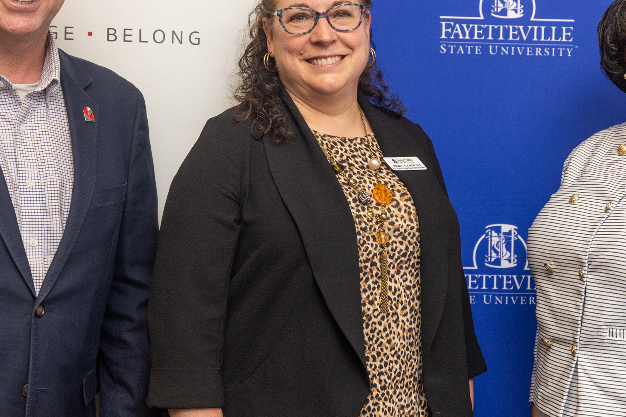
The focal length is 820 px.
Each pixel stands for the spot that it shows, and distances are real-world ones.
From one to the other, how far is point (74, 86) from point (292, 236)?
0.56 m

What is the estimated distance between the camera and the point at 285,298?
1547mm

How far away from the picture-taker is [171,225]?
5.16 feet

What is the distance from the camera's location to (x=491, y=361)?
7.53 ft

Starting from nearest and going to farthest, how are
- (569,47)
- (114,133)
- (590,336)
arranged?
(590,336)
(114,133)
(569,47)

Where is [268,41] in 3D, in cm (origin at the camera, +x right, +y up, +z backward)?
(-9, 34, -167)

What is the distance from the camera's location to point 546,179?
2233 millimetres

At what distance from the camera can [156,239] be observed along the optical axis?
71.8 inches

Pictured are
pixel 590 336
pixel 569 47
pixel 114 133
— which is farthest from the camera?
pixel 569 47

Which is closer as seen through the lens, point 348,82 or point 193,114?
point 348,82

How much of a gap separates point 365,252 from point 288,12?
49 cm

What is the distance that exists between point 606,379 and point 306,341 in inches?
21.7

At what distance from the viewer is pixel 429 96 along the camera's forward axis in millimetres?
2260

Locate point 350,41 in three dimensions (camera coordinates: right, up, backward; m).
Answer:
(0.07, 0.32, -1.59)

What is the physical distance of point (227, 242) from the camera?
60.7 inches

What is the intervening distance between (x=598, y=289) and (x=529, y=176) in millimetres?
806

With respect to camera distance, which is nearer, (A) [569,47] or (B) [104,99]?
(B) [104,99]

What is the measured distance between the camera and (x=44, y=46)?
176 centimetres

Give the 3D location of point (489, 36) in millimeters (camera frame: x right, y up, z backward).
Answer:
(485, 476, -2205)

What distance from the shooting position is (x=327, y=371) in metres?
1.53

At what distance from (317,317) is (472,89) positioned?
38.5 inches

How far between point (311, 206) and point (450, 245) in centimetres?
33

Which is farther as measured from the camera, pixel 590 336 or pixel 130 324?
pixel 130 324
